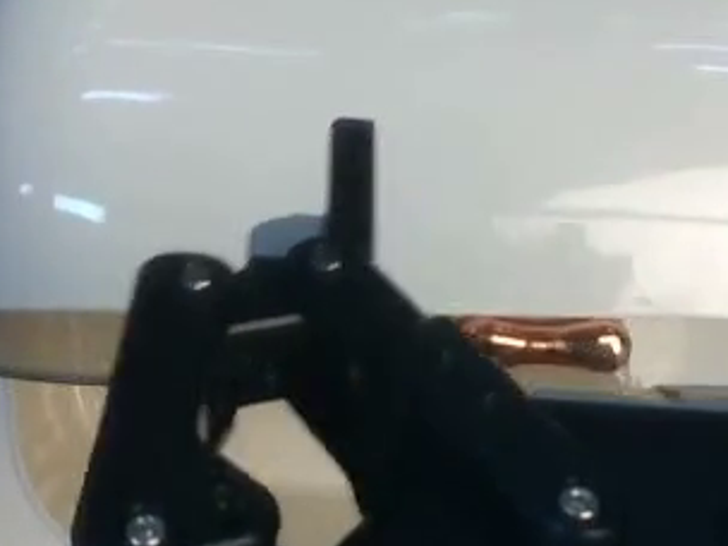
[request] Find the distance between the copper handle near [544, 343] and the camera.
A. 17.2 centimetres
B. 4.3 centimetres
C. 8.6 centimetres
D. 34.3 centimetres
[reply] D
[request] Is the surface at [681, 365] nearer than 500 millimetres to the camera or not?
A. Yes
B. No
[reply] A
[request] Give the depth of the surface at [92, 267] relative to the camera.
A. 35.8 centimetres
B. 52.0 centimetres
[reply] A
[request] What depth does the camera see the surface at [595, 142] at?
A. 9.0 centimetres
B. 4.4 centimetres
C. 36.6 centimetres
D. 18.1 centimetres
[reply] C
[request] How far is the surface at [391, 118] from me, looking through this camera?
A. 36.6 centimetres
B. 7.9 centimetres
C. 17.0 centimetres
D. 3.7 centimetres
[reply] A
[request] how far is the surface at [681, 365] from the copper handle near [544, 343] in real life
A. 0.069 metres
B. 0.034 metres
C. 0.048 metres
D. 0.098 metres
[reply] B
